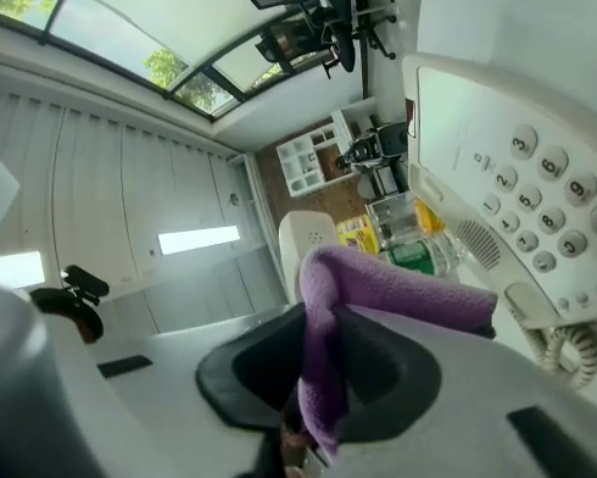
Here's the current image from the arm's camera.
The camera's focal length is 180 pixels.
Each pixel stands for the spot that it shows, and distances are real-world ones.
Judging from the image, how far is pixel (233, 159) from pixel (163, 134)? ~1.47 metres
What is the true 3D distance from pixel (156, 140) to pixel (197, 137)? ~0.66 metres
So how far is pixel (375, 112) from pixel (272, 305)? ~4.03 metres
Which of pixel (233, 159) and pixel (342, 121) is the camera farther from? pixel (233, 159)
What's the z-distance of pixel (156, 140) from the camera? ~1.98 metres
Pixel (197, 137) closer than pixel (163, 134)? nope
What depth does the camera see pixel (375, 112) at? ~2.51 metres
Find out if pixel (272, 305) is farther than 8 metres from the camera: nope
